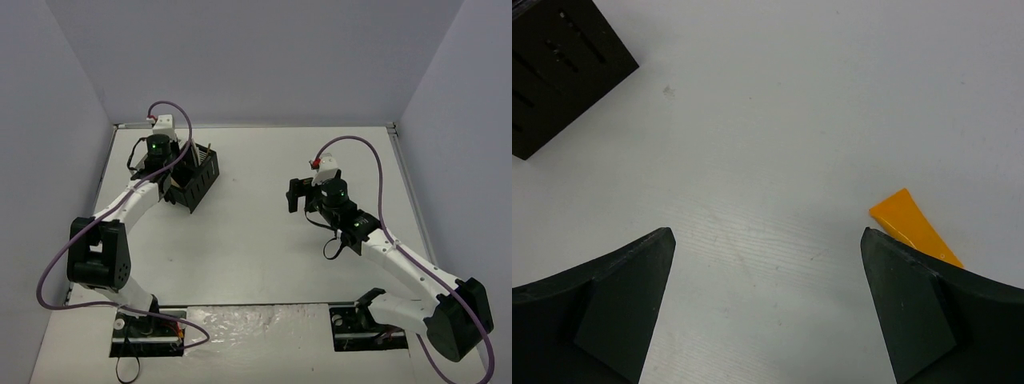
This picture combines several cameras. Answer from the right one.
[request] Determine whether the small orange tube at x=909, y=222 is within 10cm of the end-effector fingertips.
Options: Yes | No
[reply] No
